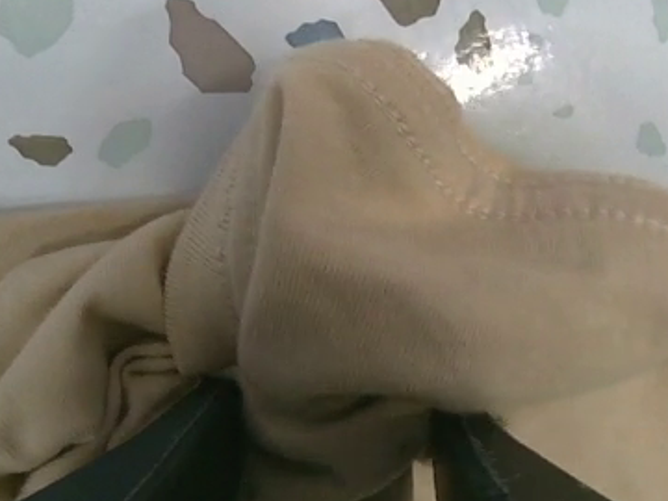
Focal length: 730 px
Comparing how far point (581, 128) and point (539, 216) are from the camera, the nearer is point (539, 216).
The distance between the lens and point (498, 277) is 115 millimeters.
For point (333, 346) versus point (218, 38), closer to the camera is point (333, 346).
